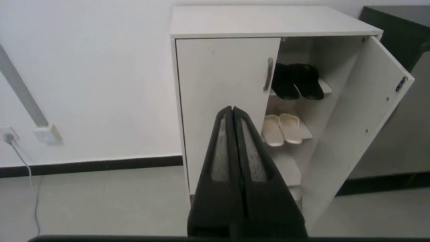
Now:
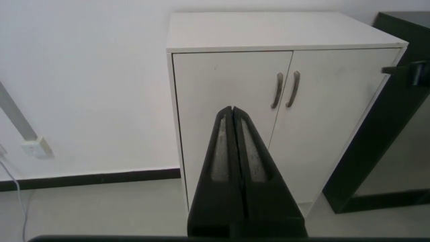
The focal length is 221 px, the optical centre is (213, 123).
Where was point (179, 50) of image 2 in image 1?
[181, 35]
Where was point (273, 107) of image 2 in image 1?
[264, 90]
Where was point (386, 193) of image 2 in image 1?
[375, 177]
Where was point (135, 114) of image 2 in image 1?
[139, 102]
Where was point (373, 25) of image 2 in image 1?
[358, 18]
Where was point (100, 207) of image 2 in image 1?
[106, 191]
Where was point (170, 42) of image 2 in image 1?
[173, 30]
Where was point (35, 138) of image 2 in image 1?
[47, 125]
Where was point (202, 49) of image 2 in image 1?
[201, 35]
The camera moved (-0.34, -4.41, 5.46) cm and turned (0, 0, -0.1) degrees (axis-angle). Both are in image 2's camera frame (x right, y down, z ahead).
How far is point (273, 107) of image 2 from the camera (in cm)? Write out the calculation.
Same point in image 1: (264, 90)
Lens distortion: small
Without the rotation = (264, 90) rotated by (0, 0, 0.1) degrees = (264, 90)
Disparity in y = 90 − 107 = -17 px
Pixels from centre = 90 − 123 = -33 px
Depth = (focal length × move down − pixels from centre × move ahead) / disparity = (221 × (-4.41) − (-33) × 5.46) / (-17) = (-974.61 − (-180.18)) / (-17) = -794.43 / (-17) = 46.7 cm
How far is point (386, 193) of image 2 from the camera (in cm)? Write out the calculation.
Same point in image 1: (375, 177)
Lens distortion: small
Without the rotation = (375, 177) rotated by (0, 0, 0.1) degrees = (375, 177)
Disparity in y = 177 − 193 = -16 px
Pixels from centre = 177 − 123 = 54 px
Depth = (focal length × move down − pixels from centre × move ahead) / disparity = (221 × (-4.41) − 54 × 5.46) / (-16) = (-974.61 − 294.84) / (-16) = -1269.45 / (-16) = 79.3 cm
